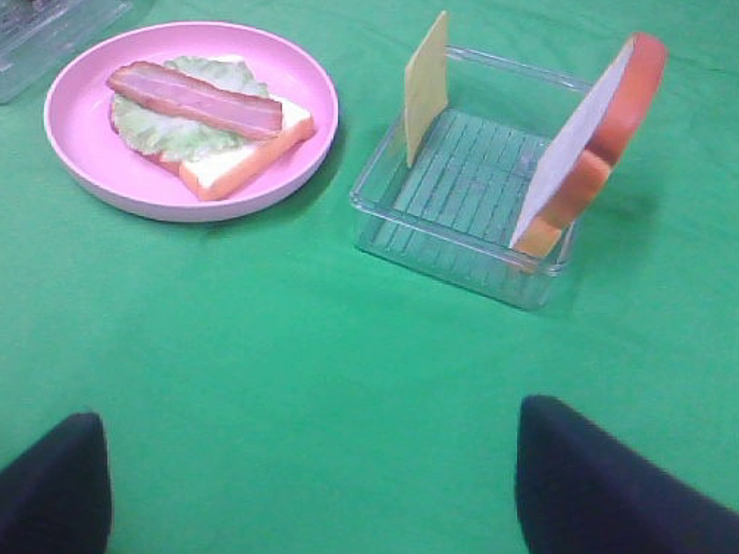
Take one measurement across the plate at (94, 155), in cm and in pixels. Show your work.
Physical size ≈ 20.0 cm
Edges: (44, 121), (337, 121)
Apparent size = 337 − 44 = 293 px
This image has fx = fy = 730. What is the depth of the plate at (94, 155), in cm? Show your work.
Distance from the camera = focal length × physical size / apparent size = 730 × 20.0 / 293 = 49.8 cm
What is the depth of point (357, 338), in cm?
43.1
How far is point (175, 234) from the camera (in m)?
0.479
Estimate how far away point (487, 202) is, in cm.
51.0
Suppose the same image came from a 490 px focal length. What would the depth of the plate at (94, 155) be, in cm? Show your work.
Distance from the camera = focal length × physical size / apparent size = 490 × 20.0 / 293 = 33.4 cm
